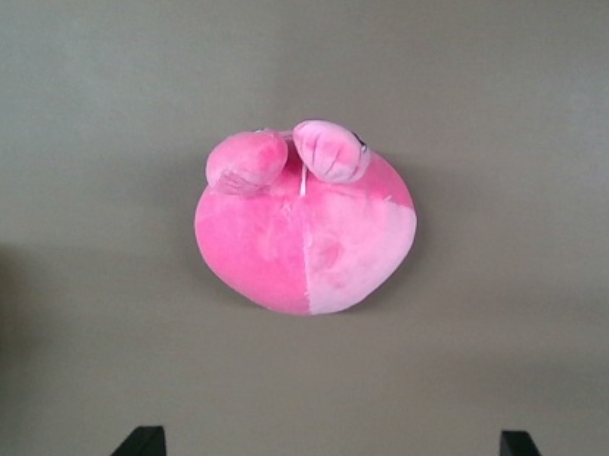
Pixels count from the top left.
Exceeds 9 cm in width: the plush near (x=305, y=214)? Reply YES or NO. YES
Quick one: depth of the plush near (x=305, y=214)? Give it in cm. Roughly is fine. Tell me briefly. Estimated at 43 cm.
